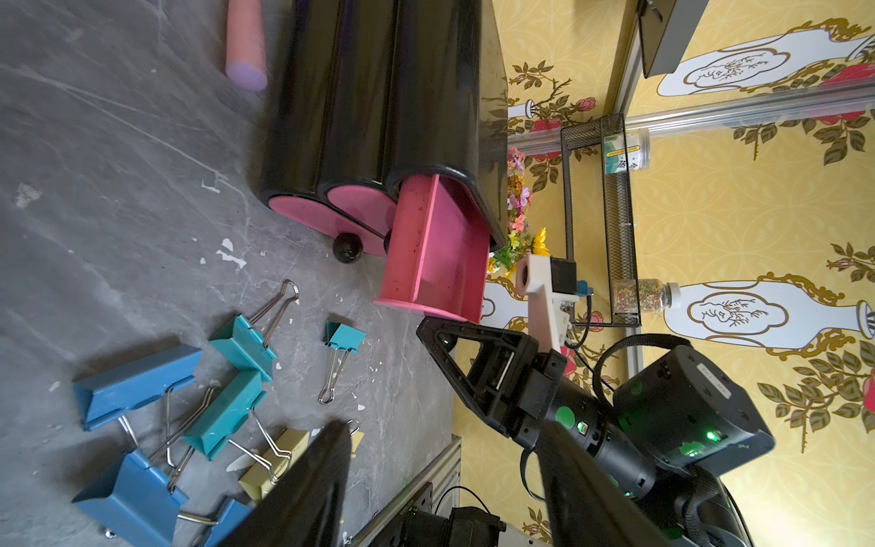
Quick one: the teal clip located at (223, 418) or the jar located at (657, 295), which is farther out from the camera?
jar
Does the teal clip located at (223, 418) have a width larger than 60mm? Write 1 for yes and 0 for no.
0
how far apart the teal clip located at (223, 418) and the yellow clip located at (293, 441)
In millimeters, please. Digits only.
80
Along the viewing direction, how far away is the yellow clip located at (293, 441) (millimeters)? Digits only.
266
